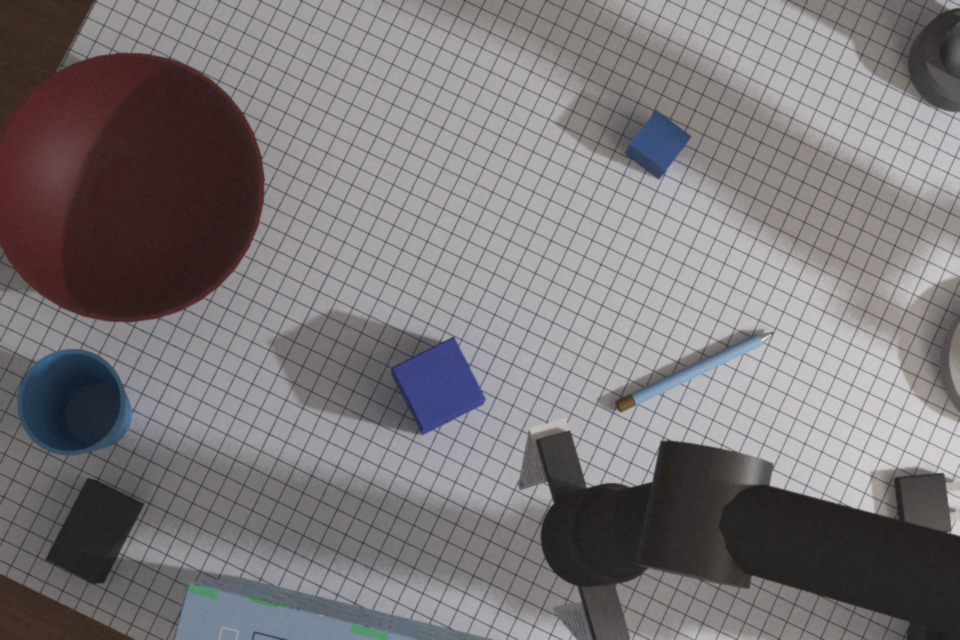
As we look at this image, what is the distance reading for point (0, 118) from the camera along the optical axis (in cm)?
202.6

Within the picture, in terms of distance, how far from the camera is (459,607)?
4.362 feet

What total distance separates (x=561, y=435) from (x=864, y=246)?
38.3 centimetres

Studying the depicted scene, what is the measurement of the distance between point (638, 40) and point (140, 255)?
41.1 centimetres

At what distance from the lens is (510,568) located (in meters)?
1.335

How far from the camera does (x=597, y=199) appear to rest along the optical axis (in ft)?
4.508

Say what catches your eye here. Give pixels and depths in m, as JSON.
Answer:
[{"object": "box", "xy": [94, 531], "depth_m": 1.284}, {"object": "cup", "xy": [73, 403], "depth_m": 1.333}]

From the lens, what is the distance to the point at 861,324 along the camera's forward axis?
1.370 m

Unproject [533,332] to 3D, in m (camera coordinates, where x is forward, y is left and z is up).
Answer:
(1.359, -0.040, -0.009)

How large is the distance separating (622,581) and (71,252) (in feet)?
1.702

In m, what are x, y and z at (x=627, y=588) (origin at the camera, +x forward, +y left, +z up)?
(1.336, -0.108, -0.197)

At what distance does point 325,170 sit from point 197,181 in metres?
0.096

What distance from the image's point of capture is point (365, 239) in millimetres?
1363

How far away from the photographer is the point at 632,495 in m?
0.987

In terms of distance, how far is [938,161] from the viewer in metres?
1.389

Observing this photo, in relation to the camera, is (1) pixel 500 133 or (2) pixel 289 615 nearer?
(2) pixel 289 615

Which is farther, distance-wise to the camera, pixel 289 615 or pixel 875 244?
pixel 875 244

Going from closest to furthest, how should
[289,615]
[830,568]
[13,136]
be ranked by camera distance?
[830,568]
[289,615]
[13,136]
